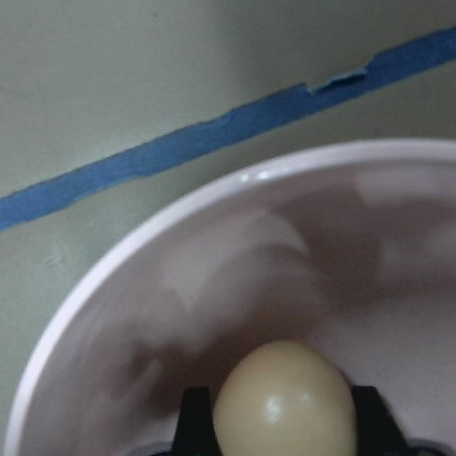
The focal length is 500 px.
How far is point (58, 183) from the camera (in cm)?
15.5
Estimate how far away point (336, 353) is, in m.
0.157
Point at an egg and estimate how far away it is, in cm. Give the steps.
Position in the image: (284, 408)
Opposite edges: (213, 418), (355, 418)
Apparent size = 355 - 213 = 142 px
Actual size ≈ 3.8 cm
Distance = focal length × actual size / apparent size = 500 × 3.8 / 142 = 13.4 cm
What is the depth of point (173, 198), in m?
0.157
